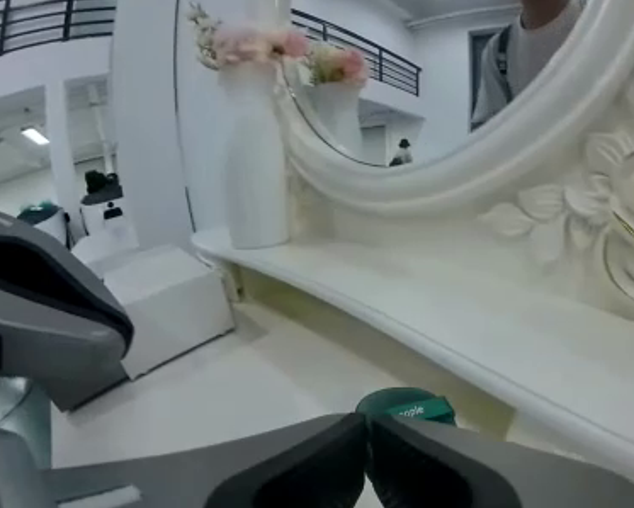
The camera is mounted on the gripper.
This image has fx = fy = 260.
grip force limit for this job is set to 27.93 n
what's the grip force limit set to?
the grip force limit is set to 27.93 n.
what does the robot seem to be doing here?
reaching for a green object
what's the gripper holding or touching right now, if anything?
maybe the green object at its tips, but it's hard to tell
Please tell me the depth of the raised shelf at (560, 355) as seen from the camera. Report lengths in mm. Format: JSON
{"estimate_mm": 100}
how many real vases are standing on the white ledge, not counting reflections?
there's one vase on the ledge.
